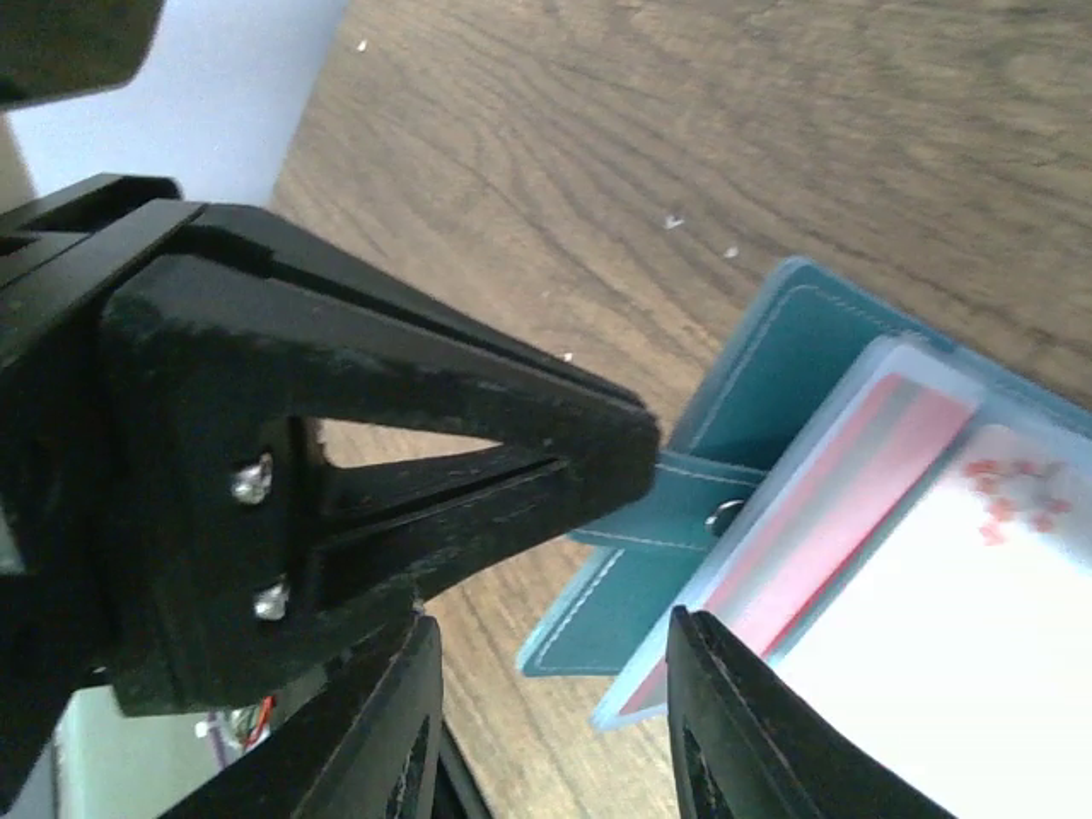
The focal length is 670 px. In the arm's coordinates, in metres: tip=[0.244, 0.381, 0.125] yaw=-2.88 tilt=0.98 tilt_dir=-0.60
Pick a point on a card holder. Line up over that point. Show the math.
Card holder: pixel (809, 323)
Where the gripper would land: (851, 618)
Gap right in the picture ~ 0.027 m, after correcting for the viewing angle (in raw pixels, the point is left of the landing spot)
Gap up in the picture ~ 0.053 m
Picture right, in the arm's axes = (cos(yaw), sin(yaw)) = (cos(-2.88), sin(-2.88)) = (-0.966, -0.259)
Picture up, in the arm's axes = (-sin(yaw), cos(yaw)) = (0.259, -0.966)
Move = gap right * picture right + gap up * picture up = 0.027 * (-0.966, -0.259) + 0.053 * (0.259, -0.966) = (-0.012, -0.058) m
Target = tip + move = (0.244, 0.381) + (-0.012, -0.058) = (0.232, 0.323) m
Distance to move = sqrt((-0.012)**2 + (-0.058)**2) = 0.059 m
Already lined up (within 0.02 m)? 0.059 >= 0.02, so no
